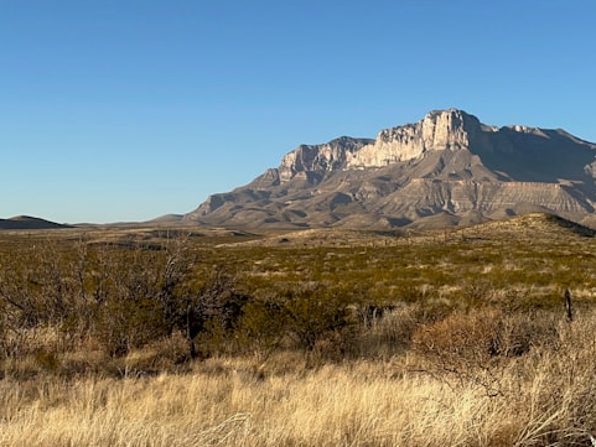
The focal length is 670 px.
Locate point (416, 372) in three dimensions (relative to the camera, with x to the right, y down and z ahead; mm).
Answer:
(1669, 2081, 9372)

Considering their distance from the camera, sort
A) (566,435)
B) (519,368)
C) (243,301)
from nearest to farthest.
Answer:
(566,435) < (519,368) < (243,301)

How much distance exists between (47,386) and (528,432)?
7.24 m

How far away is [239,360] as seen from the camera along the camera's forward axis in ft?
40.7

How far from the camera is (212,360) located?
12.5m

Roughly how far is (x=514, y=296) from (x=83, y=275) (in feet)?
44.4

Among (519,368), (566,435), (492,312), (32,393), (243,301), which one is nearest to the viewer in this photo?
(566,435)

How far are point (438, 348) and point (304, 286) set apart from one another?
1860 centimetres

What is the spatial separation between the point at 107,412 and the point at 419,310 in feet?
37.3

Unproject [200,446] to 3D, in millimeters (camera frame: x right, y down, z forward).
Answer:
(-845, 1936, 5869)

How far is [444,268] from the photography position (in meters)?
39.6

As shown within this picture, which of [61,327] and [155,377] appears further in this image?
[61,327]

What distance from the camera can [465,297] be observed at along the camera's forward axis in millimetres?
20704

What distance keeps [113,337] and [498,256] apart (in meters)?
40.7

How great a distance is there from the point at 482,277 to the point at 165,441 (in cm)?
2741

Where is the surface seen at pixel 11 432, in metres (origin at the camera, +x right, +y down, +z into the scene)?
(-2.67, 1.95, 6.34)

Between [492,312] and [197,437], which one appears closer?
[197,437]

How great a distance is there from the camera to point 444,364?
815 cm

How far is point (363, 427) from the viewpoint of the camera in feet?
20.8

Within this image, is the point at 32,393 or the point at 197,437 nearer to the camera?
the point at 197,437

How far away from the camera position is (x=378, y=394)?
7.61m

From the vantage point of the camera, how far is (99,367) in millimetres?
12140

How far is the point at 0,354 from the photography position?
13077mm
